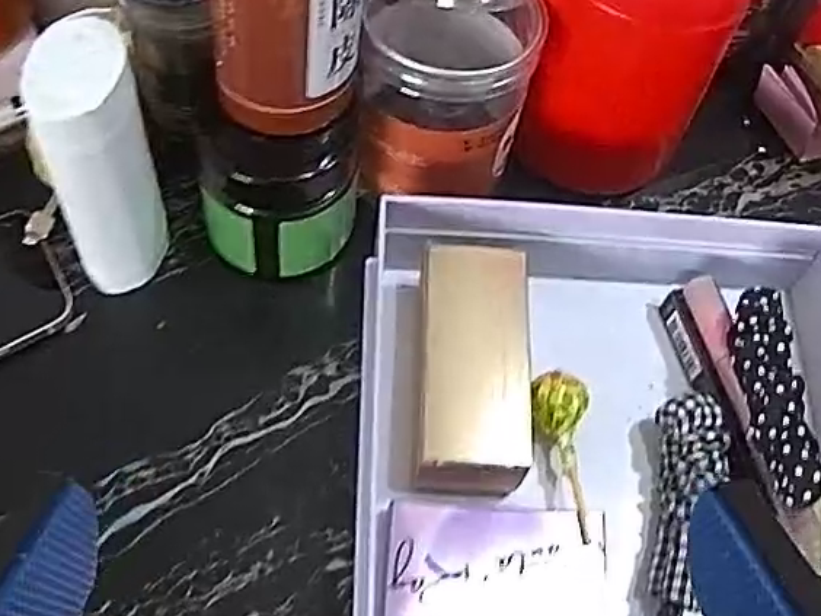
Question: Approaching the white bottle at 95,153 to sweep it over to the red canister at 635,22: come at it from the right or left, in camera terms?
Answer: left

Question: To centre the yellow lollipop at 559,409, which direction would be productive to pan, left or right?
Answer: right

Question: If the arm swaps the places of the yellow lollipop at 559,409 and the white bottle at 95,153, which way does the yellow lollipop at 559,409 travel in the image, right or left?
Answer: left

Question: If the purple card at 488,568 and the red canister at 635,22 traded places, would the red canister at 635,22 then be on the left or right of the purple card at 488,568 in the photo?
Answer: left

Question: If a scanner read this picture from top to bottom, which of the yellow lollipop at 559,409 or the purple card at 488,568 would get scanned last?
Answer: the purple card

